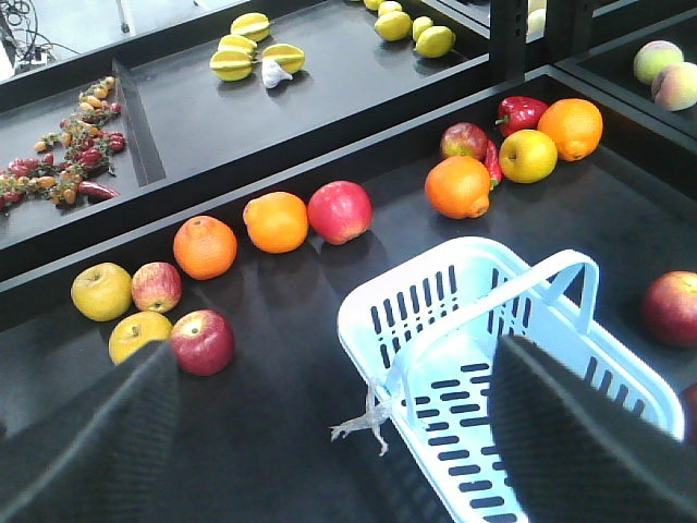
Query: How wide must the gripper open to fit around the bright red apple at column 340, row 207?
Result: Something like 0.094 metres.
Query: Distance from camera: which is greater, the bright red apple at column 340, row 207 or the basket at column 407, row 351?
Result: The bright red apple is further away.
Query: From where this photo was taken, how far away is the handle at column 564, row 264?
Result: Close to 0.402 metres.
